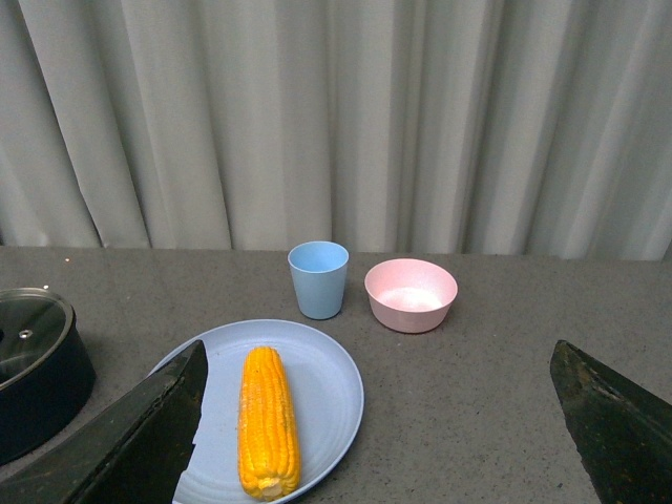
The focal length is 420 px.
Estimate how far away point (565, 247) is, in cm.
69.1
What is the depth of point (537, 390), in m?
0.448
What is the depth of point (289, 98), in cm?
58.3
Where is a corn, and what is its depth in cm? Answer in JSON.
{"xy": [269, 456], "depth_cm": 33.0}
